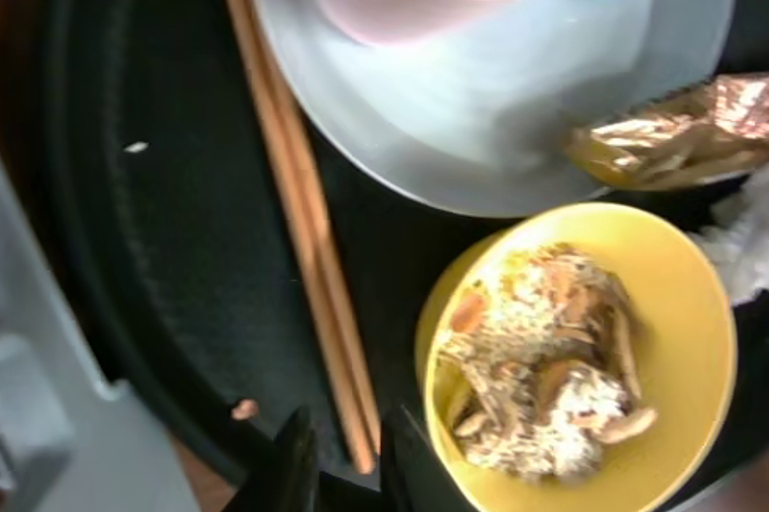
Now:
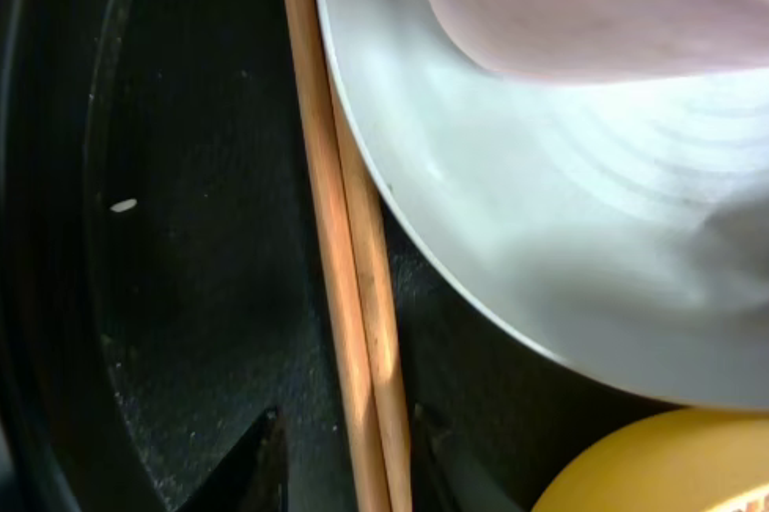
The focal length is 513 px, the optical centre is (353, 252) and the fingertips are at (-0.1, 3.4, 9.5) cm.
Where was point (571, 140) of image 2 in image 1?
[412, 80]
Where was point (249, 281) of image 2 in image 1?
[226, 190]
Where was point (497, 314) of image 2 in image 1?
[390, 181]
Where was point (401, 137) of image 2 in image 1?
[315, 85]
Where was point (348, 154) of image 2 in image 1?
[282, 98]
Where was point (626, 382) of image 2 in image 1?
[461, 210]
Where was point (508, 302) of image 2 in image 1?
[392, 174]
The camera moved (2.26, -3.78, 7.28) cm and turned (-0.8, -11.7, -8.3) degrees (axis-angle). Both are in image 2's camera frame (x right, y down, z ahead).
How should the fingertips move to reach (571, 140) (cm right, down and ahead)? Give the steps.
Match in image 1: (412, 80)
Lens distortion: small
Without the rotation = (412, 80) rotated by (0.8, 11.7, 8.3) degrees = (549, 82)
Parallax in y = 82 - 140 = -58 px
Pixels from centre = 82 - 252 = -170 px
Depth = (focal length * move down - pixels from centre * move ahead) / parallax = (513 * (-3.78) - (-170) * 7.28) / (-58) = (-1939.14 - (-1237.6)) / (-58) = -701.54 / (-58) = 12.1 cm
Right of the camera = (x - centre x) * depth / focal length = (571 - 353) * 12.1 / 513 = 5.1 cm
Down from the camera = (y - centre y) * depth / focal length = (140 - 252) * 12.1 / 513 = -2.6 cm
From the fingertips = (right, down, depth) - fingertips = (5.1, -2.6, 12.1) - (-0.1, 3.4, 9.5) = (5.2, -6.0, 2.6) cm
Between the fingers? no
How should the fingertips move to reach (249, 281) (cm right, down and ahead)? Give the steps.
Match in image 1: (226, 190)
Lens distortion: small
Without the rotation = (226, 190) rotated by (0.8, 11.7, 8.3) degrees = (343, 175)
Parallax in y = 175 - 281 = -106 px
Pixels from centre = 175 - 252 = -77 px
Depth = (focal length * move down - pixels from centre * move ahead) / parallax = (513 * (-3.78) - (-77) * 7.28) / (-106) = (-1939.14 - (-560.56)) / (-106) = -1378.58 / (-106) = 13.0 cm
Right of the camera = (x - centre x) * depth / focal length = (249 - 353) * 13.0 / 513 = -2.6 cm
Down from the camera = (y - centre y) * depth / focal length = (281 - 252) * 13.0 / 513 = 0.7 cm
From the fingertips = (right, down, depth) - fingertips = (-2.6, 0.7, 13.0) - (-0.1, 3.4, 9.5) = (-2.5, -2.7, 3.5) cm
Between the fingers? no
